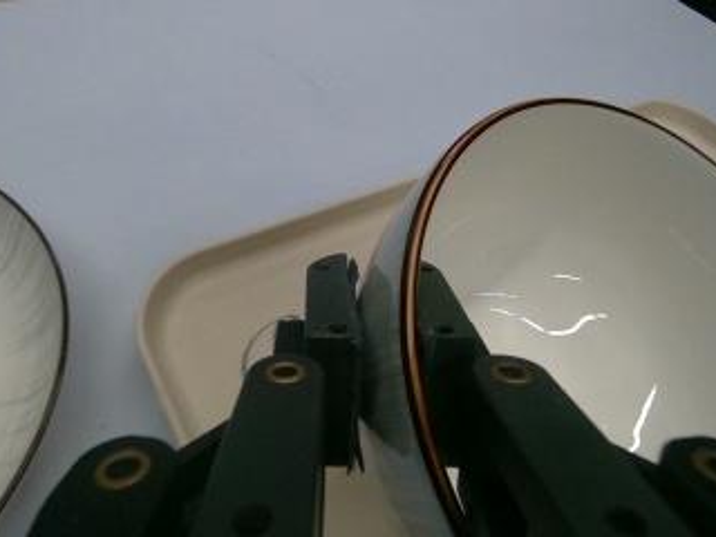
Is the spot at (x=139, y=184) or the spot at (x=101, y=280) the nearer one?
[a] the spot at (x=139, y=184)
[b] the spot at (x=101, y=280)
b
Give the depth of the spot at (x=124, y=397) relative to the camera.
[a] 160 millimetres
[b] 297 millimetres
a
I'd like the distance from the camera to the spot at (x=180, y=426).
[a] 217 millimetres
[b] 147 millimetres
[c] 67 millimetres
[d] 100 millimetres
b
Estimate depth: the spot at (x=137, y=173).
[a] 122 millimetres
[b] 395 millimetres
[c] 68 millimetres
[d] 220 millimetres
d
